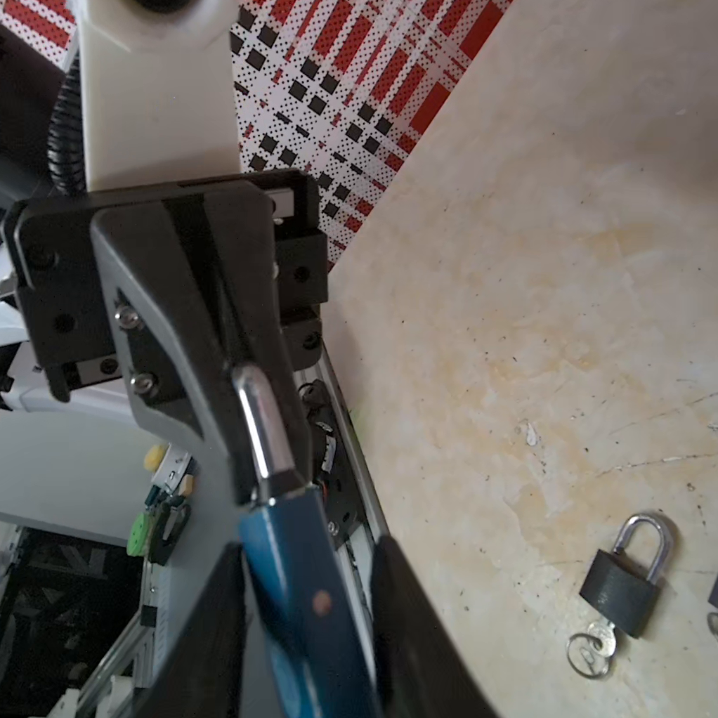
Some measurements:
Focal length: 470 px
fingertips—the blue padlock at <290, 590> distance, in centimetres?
1.7
